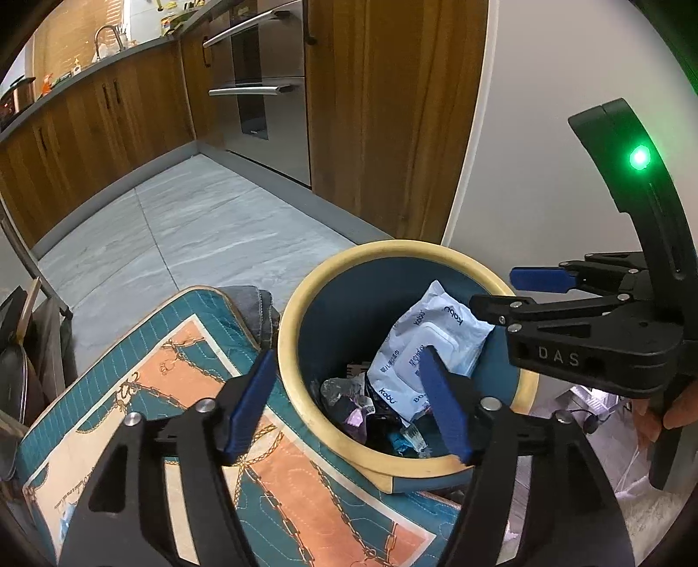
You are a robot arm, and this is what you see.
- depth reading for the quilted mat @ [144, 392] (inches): 8.4
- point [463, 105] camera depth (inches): 12.0
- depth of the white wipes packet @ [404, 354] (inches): 14.4
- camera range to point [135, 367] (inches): 9.0
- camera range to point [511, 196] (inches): 9.7
